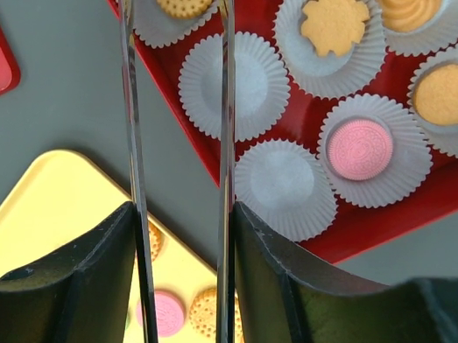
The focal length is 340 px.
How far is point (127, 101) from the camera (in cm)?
26.8
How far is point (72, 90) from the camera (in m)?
0.277
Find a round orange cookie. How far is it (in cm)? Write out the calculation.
Location: (442, 98)
Edges: (442, 66), (442, 125)
Span in pixels = 125 - 66 = 59 px
Actual span: about 3.9 cm
Distance = focal length * actual span / span in pixels = 340 * 3.9 / 59 = 22.5 cm
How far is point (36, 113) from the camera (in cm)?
28.6
